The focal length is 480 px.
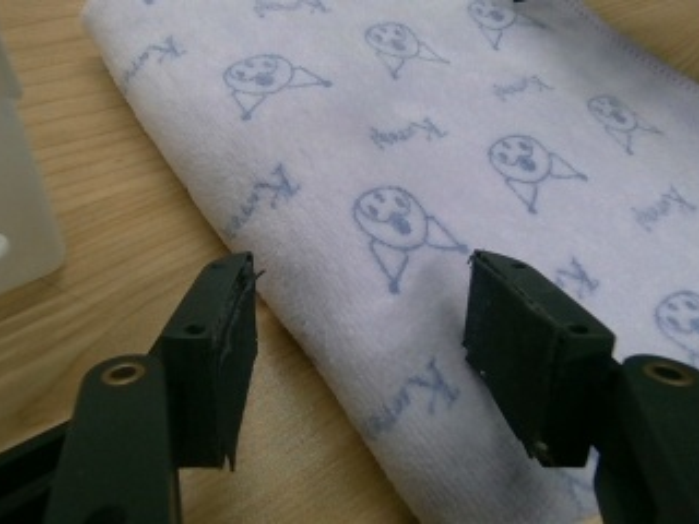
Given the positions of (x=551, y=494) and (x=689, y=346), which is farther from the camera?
(x=689, y=346)

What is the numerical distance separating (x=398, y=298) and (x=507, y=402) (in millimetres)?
28

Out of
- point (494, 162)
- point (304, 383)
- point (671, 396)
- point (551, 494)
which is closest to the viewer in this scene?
point (671, 396)

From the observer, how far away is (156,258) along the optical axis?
0.404 ft

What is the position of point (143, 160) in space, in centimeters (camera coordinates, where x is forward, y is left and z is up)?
(13.9, 6.3, 3.1)

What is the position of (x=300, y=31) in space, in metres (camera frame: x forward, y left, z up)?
(0.149, 0.016, 0.073)

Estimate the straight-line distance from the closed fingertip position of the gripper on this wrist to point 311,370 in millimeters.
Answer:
22

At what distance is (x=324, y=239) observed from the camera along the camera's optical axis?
113 millimetres

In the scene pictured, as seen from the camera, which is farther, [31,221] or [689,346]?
[689,346]

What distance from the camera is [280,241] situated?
0.349 feet

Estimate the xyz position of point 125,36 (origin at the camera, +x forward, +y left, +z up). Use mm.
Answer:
(136, 67, 68)

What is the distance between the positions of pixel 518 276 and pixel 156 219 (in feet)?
0.314

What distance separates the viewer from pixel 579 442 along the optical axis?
7.6 cm

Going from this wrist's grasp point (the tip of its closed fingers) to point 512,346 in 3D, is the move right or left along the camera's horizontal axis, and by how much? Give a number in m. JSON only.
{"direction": "right", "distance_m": 0.027}

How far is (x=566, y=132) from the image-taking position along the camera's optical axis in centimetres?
16.5

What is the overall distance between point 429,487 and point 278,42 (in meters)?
0.127

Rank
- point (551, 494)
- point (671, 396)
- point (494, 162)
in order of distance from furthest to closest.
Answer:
point (494, 162), point (551, 494), point (671, 396)

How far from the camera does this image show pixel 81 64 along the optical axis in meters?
0.154

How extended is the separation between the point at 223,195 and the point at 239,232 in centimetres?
1.4

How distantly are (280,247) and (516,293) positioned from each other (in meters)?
0.051

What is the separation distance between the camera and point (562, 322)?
72mm

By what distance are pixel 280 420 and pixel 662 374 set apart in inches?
2.95

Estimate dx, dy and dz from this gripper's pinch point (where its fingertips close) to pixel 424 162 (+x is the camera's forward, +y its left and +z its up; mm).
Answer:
(25, -21, 36)

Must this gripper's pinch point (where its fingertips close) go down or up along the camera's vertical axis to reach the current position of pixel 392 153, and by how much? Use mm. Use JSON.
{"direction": "up", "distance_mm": 38}

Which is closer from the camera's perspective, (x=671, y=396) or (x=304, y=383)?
(x=671, y=396)

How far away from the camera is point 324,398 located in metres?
0.115

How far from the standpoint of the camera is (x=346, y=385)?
0.352 feet
